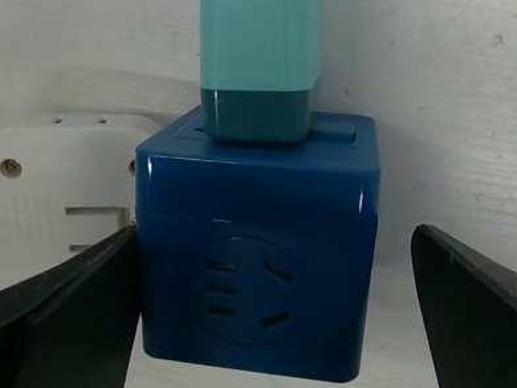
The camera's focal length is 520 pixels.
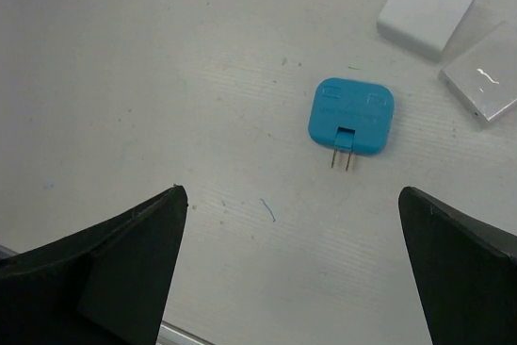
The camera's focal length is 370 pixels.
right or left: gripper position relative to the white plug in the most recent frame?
left
